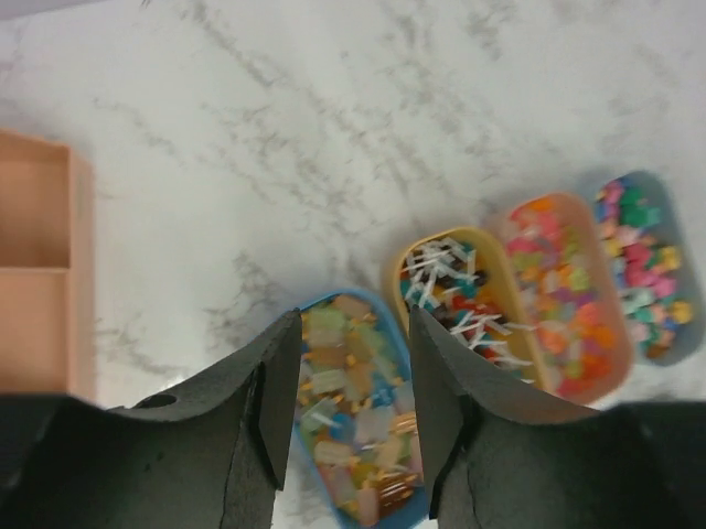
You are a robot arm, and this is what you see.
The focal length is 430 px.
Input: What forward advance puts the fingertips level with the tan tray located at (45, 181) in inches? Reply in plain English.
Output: Close to 6.4 inches.
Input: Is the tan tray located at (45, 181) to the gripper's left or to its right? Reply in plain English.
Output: Going by the photo, left.
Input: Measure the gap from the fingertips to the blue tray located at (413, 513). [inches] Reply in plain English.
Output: It measures 10.4 inches.
